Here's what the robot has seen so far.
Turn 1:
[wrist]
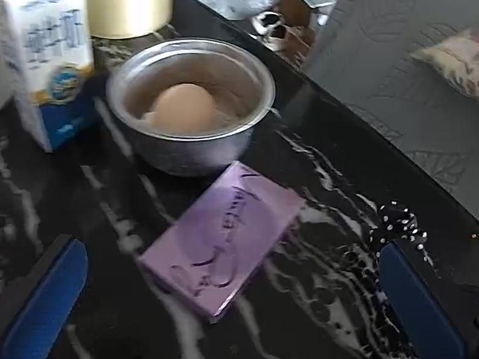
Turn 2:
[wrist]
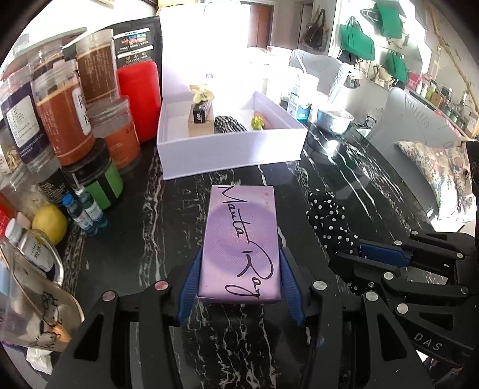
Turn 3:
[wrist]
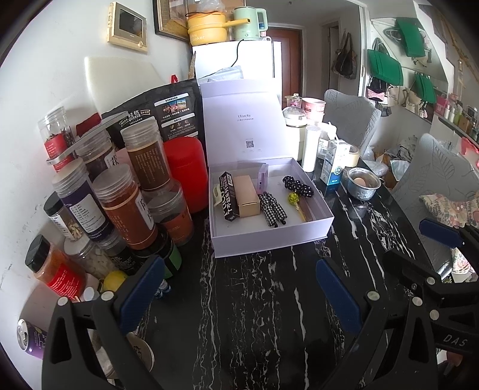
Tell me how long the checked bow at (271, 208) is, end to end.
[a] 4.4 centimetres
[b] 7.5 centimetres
[b]
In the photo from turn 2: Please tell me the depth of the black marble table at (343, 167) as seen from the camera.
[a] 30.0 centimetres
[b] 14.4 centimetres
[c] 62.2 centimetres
[a]
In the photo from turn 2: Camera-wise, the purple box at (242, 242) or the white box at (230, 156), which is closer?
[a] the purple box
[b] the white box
[a]
